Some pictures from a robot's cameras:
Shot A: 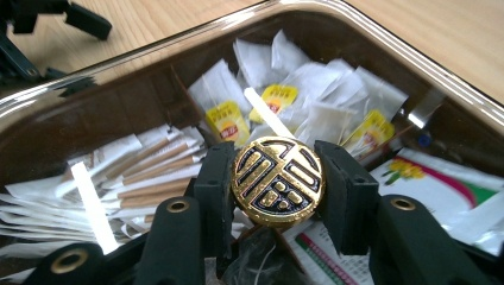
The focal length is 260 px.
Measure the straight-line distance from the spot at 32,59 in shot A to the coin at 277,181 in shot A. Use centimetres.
My estimate is 32.3 cm.
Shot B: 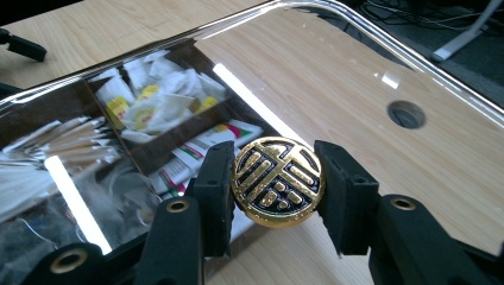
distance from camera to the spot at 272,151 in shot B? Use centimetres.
Estimated at 9.4 cm.
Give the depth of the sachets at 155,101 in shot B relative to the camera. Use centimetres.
27.1 cm, roughly.
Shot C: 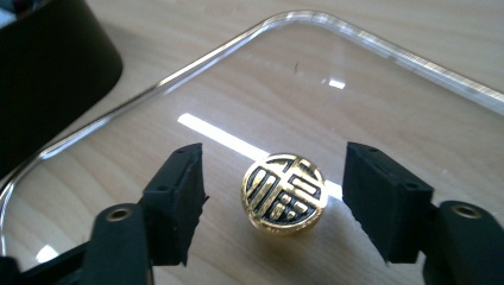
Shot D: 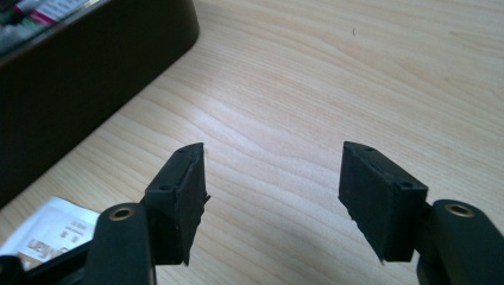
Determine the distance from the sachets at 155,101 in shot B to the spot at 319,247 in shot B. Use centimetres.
It's about 22.1 cm.
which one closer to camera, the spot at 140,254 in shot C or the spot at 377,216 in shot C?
The closer one is the spot at 140,254 in shot C.
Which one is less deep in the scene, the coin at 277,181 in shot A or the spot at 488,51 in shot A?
The closer one is the coin at 277,181 in shot A.
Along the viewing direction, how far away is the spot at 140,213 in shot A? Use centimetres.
Roughly 13.1 cm.
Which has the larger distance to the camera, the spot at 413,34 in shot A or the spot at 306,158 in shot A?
the spot at 413,34 in shot A
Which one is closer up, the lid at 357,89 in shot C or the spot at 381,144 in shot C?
The spot at 381,144 in shot C, I think.
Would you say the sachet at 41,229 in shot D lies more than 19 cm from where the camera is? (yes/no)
no
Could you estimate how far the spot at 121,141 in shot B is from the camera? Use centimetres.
Maybe 25.1 cm.
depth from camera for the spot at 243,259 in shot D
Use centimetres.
That's 12.6 cm.
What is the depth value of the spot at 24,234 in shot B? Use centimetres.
That's 19.5 cm.
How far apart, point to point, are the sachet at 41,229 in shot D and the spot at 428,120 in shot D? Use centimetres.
Approximately 23.3 cm.
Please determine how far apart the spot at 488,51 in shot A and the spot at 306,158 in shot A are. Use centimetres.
29.2 cm
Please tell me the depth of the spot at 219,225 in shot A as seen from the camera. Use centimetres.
It's roughly 7.2 cm from the lens.
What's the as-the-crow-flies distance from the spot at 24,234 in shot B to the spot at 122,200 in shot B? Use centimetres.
Best guess: 7.2 cm.
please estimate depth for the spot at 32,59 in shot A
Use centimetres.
27.5 cm or so.
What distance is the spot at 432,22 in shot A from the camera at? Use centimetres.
It's roughly 28.7 cm from the lens.
